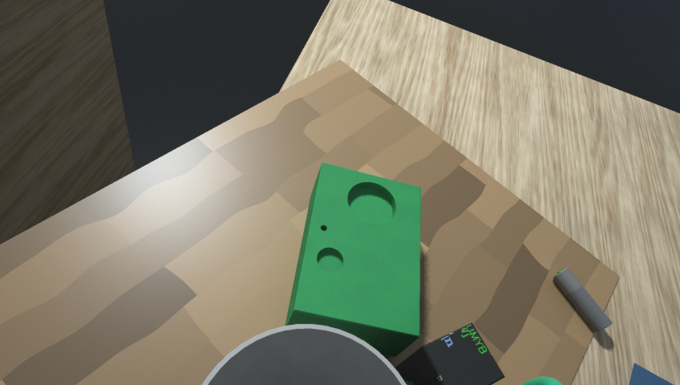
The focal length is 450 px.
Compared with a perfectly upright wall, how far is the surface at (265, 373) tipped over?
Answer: 10°.
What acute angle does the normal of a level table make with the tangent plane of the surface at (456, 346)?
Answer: 90°.
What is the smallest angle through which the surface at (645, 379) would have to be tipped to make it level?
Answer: 90°.
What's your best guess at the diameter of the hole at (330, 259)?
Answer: 1.7cm.
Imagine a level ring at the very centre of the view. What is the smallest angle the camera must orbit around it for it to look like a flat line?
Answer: 52°.
